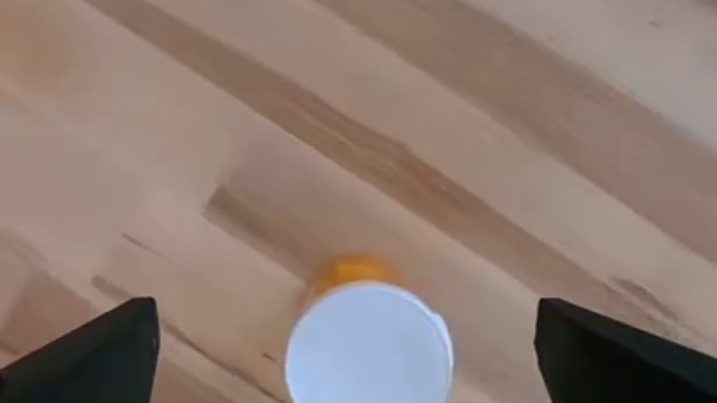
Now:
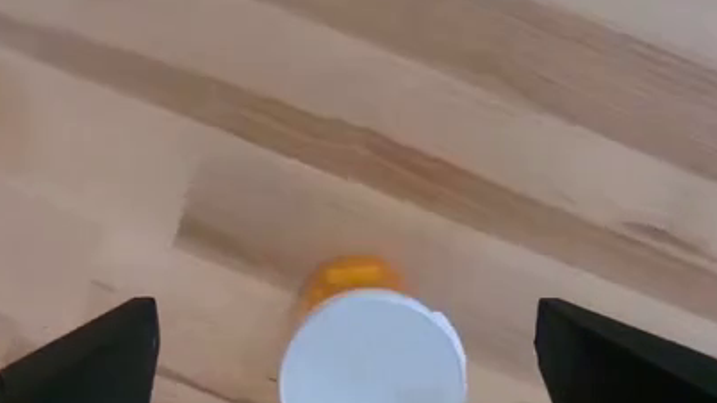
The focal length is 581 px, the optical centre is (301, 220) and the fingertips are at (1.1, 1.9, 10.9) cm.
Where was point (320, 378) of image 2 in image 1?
[324, 354]
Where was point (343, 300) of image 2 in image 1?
[353, 288]
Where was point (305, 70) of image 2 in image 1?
[355, 80]
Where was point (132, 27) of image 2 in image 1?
[208, 10]
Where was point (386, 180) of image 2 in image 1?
[406, 194]
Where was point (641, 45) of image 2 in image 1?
[658, 122]
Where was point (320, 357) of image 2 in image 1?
[325, 337]
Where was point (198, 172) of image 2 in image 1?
[239, 152]
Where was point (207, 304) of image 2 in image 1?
[223, 274]
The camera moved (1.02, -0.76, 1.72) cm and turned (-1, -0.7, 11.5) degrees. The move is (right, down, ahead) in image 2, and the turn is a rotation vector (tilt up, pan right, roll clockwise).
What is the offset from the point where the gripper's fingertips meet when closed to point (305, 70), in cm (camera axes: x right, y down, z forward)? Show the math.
In image 1: (355, 80)
Lens distortion: small
Corrected for the turn = (355, 80) rotated by (1, 0.7, -11.5) degrees = (332, 60)
Parallax in x = 332 − 305 = 27 px
Pixels from centre = 332 − 301 = 31 px
Depth = (focal length × move right − pixels from centre × move ahead) / parallax = (581 × 1.02 − 31 × 1.72) / 27 = (592.62 − 53.32) / 27 = 539.3 / 27 = 20.0 cm
Right of the camera = (x − centre x) × depth / focal length = (305 − 301) × 20.0 / 581 = 0.1 cm
Down from the camera = (y − centre y) × depth / focal length = (70 − 220) × 20.0 / 581 = -5.2 cm
Offset = (right, down, depth) − fingertips = (0.1, -5.2, 20.0) − (1.1, 1.9, 10.9) = (-1.0, -7.1, 9.1) cm
Between the fingers? no
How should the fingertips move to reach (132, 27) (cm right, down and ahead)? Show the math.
In image 1: (208, 10)
Lens distortion: small
Corrected for the turn = (208, 10) rotated by (1, 0.7, -11.5) degrees = (174, 21)
Parallax in x = 174 − 132 = 42 px
Pixels from centre = 174 − 301 = -127 px
Depth = (focal length × move right − pixels from centre × move ahead) / parallax = (581 × 1.02 − (-127) × 1.72) / 42 = (592.62 − (-218.44)) / 42 = 811.06 / 42 = 19.3 cm
Right of the camera = (x − centre x) × depth / focal length = (132 − 301) × 19.3 / 581 = -5.6 cm
Down from the camera = (y − centre y) × depth / focal length = (27 − 220) × 19.3 / 581 = -6.4 cm
Offset = (right, down, depth) − fingertips = (-5.6, -6.4, 19.3) − (1.1, 1.9, 10.9) = (-6.7, -8.3, 8.4) cm
Between the fingers? no
